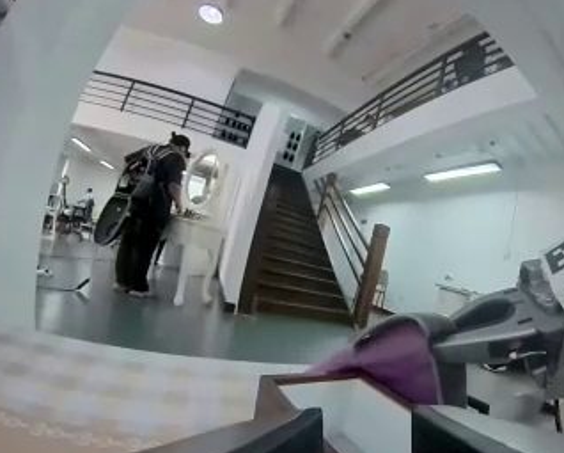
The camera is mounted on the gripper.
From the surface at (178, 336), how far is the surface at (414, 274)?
3.44 m
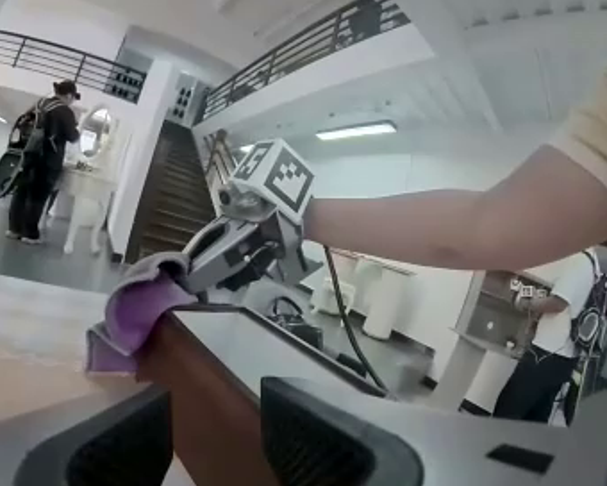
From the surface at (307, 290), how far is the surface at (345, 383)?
3.89 m
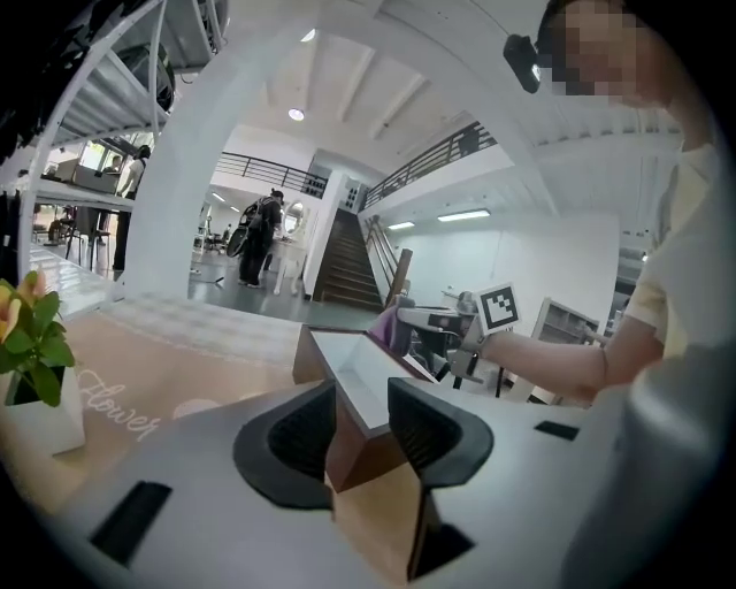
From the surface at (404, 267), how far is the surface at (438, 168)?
1.90 m
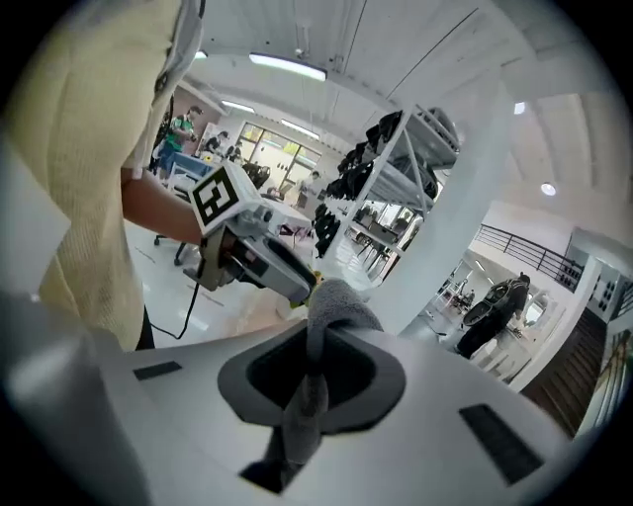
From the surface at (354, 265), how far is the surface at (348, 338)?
1.53 m
